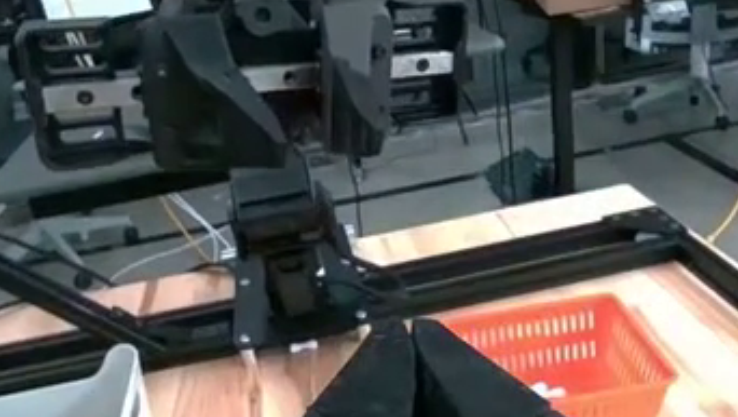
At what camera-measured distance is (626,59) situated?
11.872 feet

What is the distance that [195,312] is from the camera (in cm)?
68.3

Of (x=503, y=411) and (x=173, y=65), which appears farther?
(x=173, y=65)

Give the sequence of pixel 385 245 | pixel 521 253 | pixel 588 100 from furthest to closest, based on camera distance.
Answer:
pixel 588 100 → pixel 385 245 → pixel 521 253

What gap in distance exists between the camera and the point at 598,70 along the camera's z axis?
3649 millimetres

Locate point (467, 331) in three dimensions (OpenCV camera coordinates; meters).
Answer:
(0.075, 0.095, 0.539)

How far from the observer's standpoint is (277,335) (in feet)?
2.058

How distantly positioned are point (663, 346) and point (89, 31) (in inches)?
19.18

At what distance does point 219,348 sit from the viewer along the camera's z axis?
63.1 cm

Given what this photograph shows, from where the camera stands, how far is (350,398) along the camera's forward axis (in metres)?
0.075

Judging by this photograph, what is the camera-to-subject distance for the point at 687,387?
51.4 cm

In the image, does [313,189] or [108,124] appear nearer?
[108,124]

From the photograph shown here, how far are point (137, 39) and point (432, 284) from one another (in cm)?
46.8

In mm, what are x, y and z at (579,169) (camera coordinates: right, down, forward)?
(897, -164, 3017)

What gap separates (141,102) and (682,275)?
1.769 ft

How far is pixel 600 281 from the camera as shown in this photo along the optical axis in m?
0.660

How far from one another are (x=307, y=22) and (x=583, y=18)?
7.112ft

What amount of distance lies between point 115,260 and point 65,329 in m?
2.292

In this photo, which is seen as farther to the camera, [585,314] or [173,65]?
[585,314]

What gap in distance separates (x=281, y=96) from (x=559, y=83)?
247.4cm

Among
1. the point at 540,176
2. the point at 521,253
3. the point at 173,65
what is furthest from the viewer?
the point at 540,176

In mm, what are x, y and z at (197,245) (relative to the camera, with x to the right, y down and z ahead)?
(-704, 152, 2846)

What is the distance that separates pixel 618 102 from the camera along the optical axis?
359.8cm
